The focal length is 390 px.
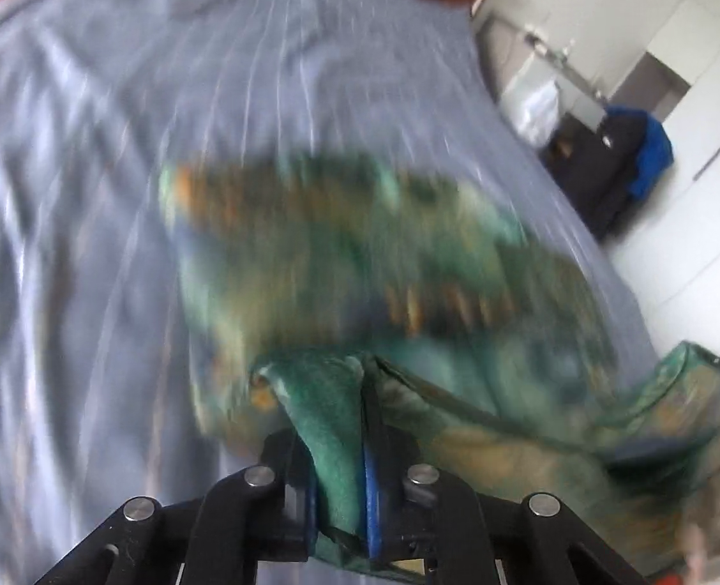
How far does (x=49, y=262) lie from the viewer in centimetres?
25.5

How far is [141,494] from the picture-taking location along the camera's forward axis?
19.7cm

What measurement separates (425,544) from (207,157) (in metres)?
0.445

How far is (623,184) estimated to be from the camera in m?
1.582

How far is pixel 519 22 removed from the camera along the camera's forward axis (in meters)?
1.663

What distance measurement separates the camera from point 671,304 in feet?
5.733

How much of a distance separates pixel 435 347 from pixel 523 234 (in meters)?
0.295

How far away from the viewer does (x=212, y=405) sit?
0.793 feet

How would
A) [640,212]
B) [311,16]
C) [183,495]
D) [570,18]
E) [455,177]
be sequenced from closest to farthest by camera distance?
1. [183,495]
2. [455,177]
3. [311,16]
4. [570,18]
5. [640,212]

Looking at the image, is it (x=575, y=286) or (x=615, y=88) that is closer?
(x=575, y=286)

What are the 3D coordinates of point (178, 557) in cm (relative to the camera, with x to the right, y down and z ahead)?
(-3.5, 5.2, 5.8)

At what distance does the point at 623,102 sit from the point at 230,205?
285.3 cm

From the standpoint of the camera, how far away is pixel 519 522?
2.54 inches

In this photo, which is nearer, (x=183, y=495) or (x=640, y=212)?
(x=183, y=495)

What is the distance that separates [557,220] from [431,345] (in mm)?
580

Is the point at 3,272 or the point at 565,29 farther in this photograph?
the point at 565,29

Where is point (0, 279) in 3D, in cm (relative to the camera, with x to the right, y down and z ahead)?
(-29.2, -1.3, 22.3)

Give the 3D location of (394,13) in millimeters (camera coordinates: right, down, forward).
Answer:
(150, -1095, 1271)

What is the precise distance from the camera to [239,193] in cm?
33.5

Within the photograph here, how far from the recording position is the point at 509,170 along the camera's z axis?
80.7cm

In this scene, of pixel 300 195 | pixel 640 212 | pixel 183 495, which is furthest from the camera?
pixel 640 212

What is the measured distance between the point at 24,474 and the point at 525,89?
2.016m

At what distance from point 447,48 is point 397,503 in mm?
1639
